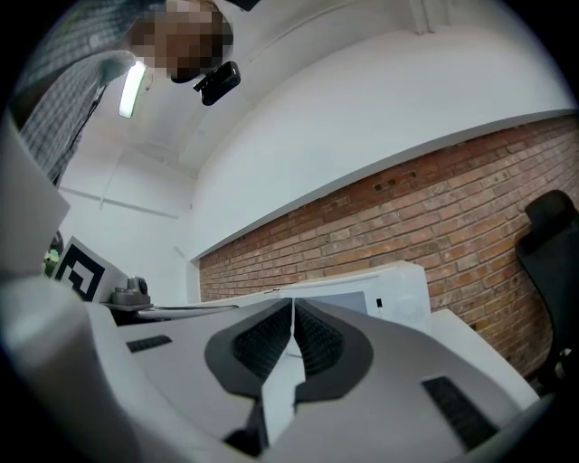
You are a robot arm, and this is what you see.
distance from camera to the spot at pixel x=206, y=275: 164 cm.
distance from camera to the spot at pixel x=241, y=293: 111 cm.
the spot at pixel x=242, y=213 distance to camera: 103 cm.
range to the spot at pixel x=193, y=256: 165 cm.
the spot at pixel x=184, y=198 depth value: 205 cm.
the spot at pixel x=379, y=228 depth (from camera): 58 cm.
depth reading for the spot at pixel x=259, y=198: 93 cm.
